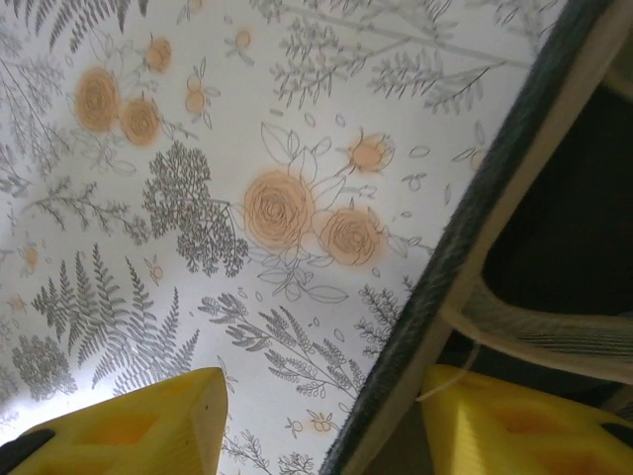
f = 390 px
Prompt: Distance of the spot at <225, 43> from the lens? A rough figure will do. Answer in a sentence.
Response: In this image, the depth of the spot at <225, 43> is roughly 20 centimetres.

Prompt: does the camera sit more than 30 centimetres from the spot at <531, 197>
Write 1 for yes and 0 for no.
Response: 0

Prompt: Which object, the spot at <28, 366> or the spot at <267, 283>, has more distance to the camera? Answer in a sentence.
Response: Looking at the spot at <28, 366> and the spot at <267, 283>, the one further back is the spot at <28, 366>.

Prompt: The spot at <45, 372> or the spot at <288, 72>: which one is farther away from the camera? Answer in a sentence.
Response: Checking the spot at <45, 372> against the spot at <288, 72>, the farther from the camera turns out to be the spot at <45, 372>.

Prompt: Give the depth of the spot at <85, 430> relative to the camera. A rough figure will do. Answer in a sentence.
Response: The image puts the spot at <85, 430> at a depth of 6 centimetres.

